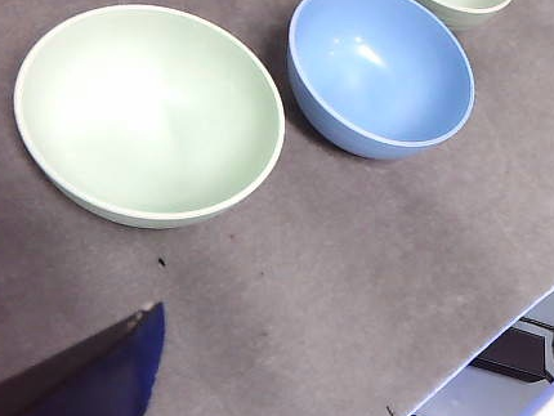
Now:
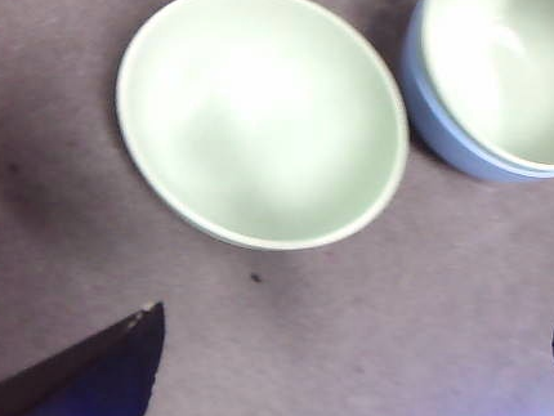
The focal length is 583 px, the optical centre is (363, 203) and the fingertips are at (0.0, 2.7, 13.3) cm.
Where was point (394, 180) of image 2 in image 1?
[278, 149]
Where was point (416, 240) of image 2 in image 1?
[314, 219]
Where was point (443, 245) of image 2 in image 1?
[340, 222]
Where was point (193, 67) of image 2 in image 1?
[90, 80]
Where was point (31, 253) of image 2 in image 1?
out of view
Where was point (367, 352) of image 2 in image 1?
[272, 318]
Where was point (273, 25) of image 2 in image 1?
[162, 37]
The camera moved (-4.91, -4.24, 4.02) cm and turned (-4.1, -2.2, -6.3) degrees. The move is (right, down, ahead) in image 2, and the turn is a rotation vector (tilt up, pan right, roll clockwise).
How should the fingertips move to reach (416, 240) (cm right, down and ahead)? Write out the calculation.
Match in image 1: (314, 219)
Lens distortion: small
Corrected for the turn = (314, 219) rotated by (4.1, 2.2, 6.3) degrees = (337, 173)
Parallax in x = 337 - 416 = -79 px
Pixels from centre = 337 - 363 = -26 px
Depth = (focal length · move right - pixels from centre · move ahead) / parallax = (583 · (-4.91) - (-26) · 4.02) / (-79) = (-2862.53 - (-104.52)) / (-79) = -2758.01 / (-79) = 34.9 cm
Right of the camera = (x - centre x) · depth / focal length = (416 - 363) · 34.9 / 583 = 3.2 cm
Down from the camera = (y - centre y) · depth / focal length = (240 - 203) · 34.9 / 583 = 2.2 cm
From the fingertips = (right, down, depth) - fingertips = (3.2, 2.2, 34.9) - (0.0, 2.7, 13.3) = (3.2, -0.5, 21.6) cm
Between the fingers? no
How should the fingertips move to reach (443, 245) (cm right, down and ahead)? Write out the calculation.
Match in image 1: (340, 222)
Lens distortion: small
Corrected for the turn = (340, 222) rotated by (4.1, 2.2, 6.3) degrees = (363, 179)
Parallax in x = 363 - 443 = -80 px
Pixels from centre = 363 - 363 = 0 px
Depth = (focal length · move right - pixels from centre · move ahead) / parallax = (583 · (-4.91) - 0 · 4.02) / (-80) = (-2862.53 - 0) / (-80) = -2862.53 / (-80) = 35.8 cm
Right of the camera = (x - centre x) · depth / focal length = (443 - 363) · 35.8 / 583 = 4.9 cm
Down from the camera = (y - centre y) · depth / focal length = (245 - 203) · 35.8 / 583 = 2.6 cm
From the fingertips = (right, down, depth) - fingertips = (4.9, 2.6, 35.8) - (0.0, 2.7, 13.3) = (4.9, -0.1, 22.5) cm
Between the fingers? no
